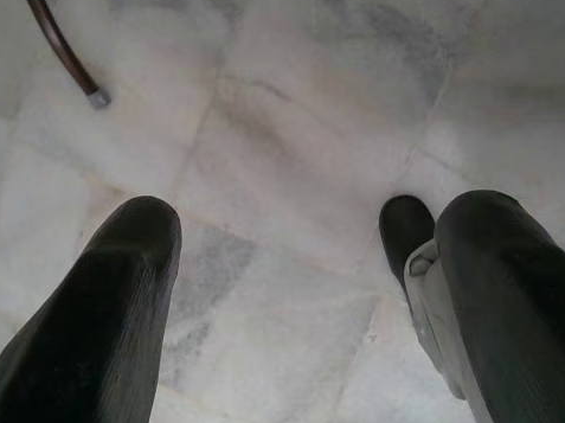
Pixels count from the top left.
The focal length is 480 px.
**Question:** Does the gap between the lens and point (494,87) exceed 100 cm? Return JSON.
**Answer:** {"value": false}

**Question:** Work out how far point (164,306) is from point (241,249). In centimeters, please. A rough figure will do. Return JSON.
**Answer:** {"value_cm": 54}

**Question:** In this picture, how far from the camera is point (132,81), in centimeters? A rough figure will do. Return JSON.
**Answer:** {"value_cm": 63}

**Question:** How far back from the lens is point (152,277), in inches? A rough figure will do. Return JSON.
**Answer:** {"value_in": 3}

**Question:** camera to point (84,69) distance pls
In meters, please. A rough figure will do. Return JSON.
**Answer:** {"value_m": 0.59}

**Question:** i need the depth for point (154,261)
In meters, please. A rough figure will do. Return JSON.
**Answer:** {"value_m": 0.08}

